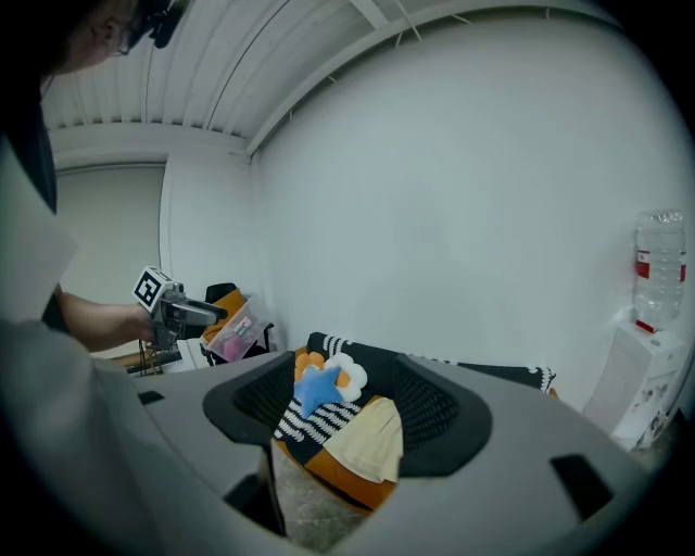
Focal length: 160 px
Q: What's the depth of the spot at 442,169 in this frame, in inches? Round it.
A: 25 in from the camera.
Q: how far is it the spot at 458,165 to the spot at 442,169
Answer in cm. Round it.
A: I get 8 cm.
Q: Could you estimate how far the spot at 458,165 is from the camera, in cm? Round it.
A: It's 58 cm away.
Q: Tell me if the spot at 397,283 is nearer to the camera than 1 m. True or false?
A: True
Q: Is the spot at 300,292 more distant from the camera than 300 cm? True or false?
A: False
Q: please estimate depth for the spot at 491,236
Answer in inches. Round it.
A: Roughly 21 in.
